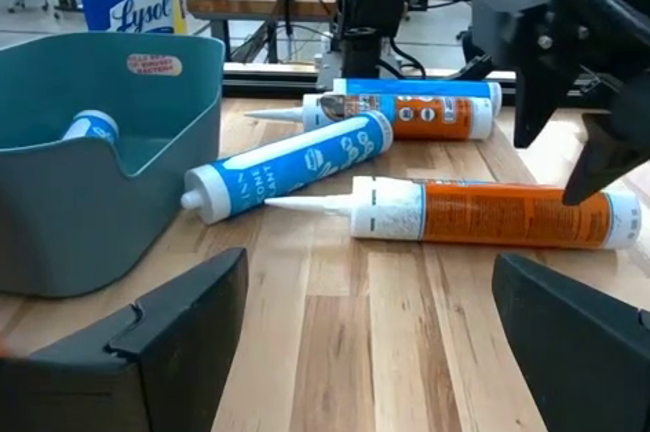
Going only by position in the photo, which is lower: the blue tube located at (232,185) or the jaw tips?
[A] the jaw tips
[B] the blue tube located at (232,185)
[A] the jaw tips
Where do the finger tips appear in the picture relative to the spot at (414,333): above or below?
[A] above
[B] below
[A] above
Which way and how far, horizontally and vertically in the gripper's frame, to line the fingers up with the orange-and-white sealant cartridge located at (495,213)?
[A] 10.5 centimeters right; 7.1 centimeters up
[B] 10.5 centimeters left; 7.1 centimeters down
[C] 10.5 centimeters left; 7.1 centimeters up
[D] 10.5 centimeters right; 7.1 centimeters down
[D] 10.5 centimeters right; 7.1 centimeters down
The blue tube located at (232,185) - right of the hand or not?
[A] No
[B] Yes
[A] No
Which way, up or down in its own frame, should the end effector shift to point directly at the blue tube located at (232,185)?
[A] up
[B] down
[B] down
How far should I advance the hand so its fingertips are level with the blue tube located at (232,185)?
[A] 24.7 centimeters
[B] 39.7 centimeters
[A] 24.7 centimeters
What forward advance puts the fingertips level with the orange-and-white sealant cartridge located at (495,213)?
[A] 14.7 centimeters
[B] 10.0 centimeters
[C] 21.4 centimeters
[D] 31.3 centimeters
[C] 21.4 centimeters
